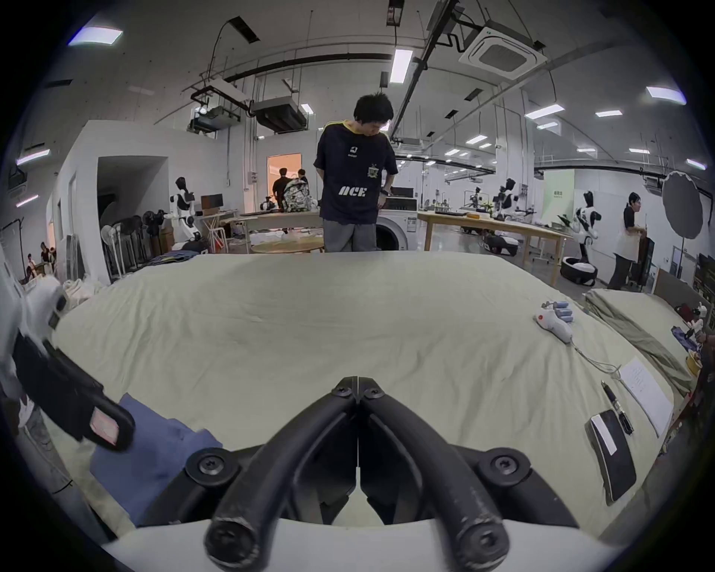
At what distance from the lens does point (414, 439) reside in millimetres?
64

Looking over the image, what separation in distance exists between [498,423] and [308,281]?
59.5 cm

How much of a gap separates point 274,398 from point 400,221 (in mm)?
1395

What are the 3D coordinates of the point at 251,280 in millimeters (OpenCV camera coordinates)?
(-351, -19, 647)

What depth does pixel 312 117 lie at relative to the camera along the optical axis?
18.057 feet

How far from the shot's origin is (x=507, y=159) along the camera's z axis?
440.6 cm

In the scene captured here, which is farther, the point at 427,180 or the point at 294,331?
the point at 427,180

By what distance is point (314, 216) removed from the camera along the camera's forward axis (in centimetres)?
150.3

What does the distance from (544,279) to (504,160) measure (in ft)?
14.789

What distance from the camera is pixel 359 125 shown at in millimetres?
1041

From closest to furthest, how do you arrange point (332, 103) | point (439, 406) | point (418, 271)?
1. point (439, 406)
2. point (418, 271)
3. point (332, 103)

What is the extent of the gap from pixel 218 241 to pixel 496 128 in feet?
27.217

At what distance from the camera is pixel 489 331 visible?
39.2 centimetres

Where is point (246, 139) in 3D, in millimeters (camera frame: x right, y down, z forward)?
(-3197, -4227, 4589)

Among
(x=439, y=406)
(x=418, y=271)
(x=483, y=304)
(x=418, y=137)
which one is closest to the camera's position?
(x=439, y=406)

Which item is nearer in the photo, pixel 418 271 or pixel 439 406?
pixel 439 406

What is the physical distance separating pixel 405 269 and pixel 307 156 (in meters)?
6.126

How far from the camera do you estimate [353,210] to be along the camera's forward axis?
121.8cm

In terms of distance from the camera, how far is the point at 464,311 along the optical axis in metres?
0.475

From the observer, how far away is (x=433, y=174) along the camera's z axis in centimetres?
648.5

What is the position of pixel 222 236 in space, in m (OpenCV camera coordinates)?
(-2.864, -1.065, 3.850)

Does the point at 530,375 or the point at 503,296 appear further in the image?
the point at 503,296

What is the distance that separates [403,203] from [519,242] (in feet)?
13.035
